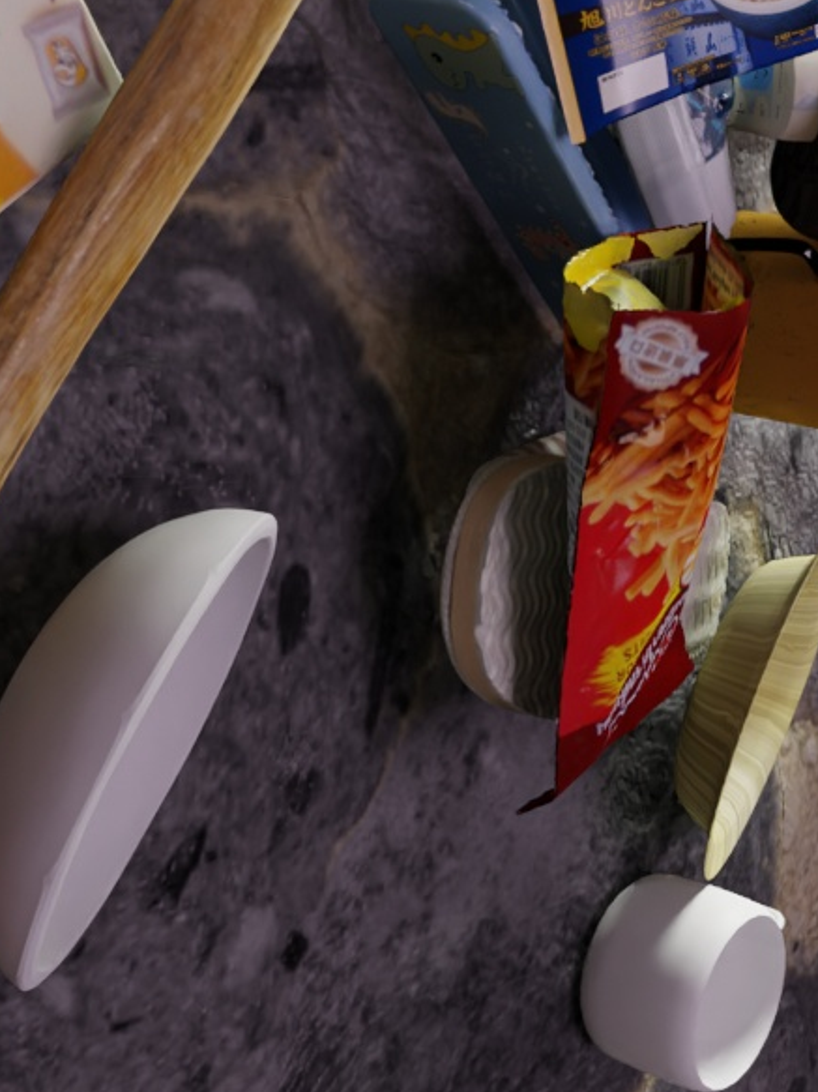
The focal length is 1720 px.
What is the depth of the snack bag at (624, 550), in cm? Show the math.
Edge pixels: (620, 235), (575, 780)
Real size across the line of sight: about 20.6 cm
Apparent size = sqrt((620 - 575)^2 + (780 - 235)^2) = 547 px
Distance = focal length * real size / apparent size = 1720 * 20.6 / 547 = 64.8 cm
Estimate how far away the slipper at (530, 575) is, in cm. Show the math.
Edge pixels: (441, 570), (729, 570)
Real size across the line of sight: about 12.2 cm
Apparent size = 729 - 441 = 288 px
Distance = focal length * real size / apparent size = 1720 * 12.2 / 288 = 72.9 cm
